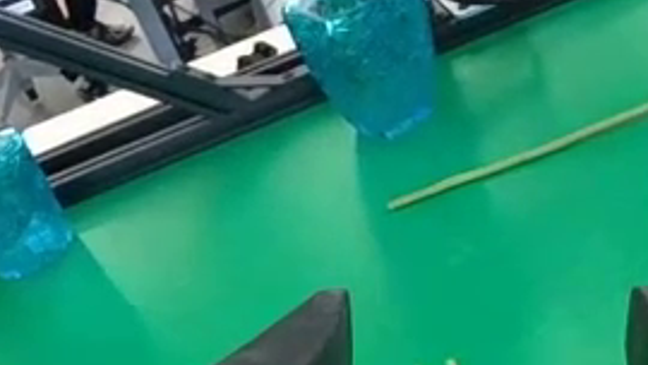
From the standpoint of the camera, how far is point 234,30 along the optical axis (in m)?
2.944

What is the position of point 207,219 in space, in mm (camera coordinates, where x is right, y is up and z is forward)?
(-71, -23, 498)

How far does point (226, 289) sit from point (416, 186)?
11.9 cm

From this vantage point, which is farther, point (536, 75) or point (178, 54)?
point (178, 54)

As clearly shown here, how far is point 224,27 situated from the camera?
2968 millimetres

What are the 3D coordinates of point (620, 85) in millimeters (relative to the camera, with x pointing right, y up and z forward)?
(177, 58, 450)

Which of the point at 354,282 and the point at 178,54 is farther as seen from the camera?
the point at 178,54

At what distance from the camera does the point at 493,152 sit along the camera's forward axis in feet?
1.449

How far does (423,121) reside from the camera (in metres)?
0.497

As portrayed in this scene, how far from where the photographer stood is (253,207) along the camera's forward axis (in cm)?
48.9

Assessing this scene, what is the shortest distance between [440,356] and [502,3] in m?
0.318

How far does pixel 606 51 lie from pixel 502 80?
6.8 cm

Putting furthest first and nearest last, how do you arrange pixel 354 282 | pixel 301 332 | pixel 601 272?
1. pixel 354 282
2. pixel 601 272
3. pixel 301 332

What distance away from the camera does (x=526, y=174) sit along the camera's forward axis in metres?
0.413

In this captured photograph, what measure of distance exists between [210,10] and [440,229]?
8.977 ft

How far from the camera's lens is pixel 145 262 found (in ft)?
1.586

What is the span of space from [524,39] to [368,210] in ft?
0.624

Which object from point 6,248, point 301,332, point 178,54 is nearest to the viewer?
point 301,332

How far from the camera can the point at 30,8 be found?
1889mm

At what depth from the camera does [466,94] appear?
1.665 feet

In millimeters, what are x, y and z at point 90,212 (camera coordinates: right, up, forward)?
(-160, -21, 563)

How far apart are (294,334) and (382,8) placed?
0.387 meters
